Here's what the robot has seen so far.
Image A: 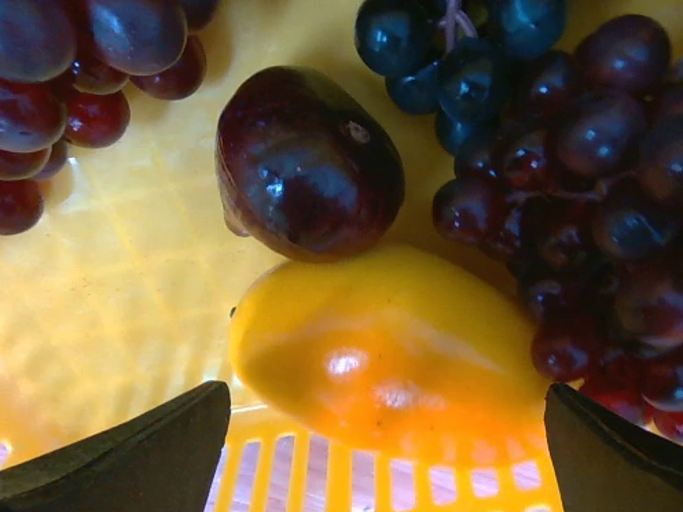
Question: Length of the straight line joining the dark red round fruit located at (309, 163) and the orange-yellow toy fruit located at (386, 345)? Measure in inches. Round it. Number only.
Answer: 2

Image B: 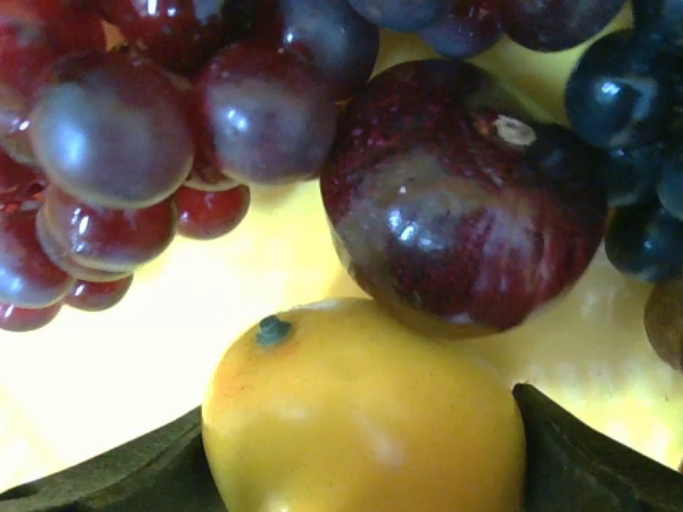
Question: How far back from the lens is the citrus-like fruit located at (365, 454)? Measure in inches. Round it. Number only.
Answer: 4

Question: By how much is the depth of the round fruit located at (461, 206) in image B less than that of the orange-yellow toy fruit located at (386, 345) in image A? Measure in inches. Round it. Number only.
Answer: 2

